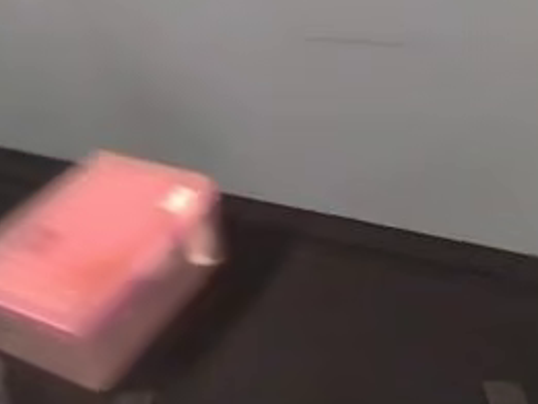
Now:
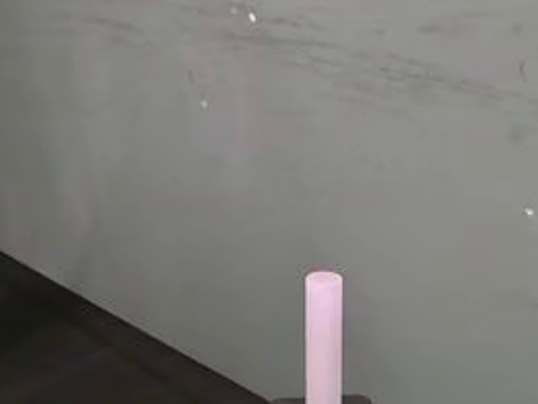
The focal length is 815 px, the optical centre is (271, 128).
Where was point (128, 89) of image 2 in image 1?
out of view
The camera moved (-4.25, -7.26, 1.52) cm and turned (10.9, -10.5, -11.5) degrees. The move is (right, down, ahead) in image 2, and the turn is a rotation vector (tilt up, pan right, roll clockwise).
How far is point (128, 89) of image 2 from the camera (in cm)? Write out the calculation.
In image 1: out of view, so can't triangulate
Depth ≈ 102.8 cm
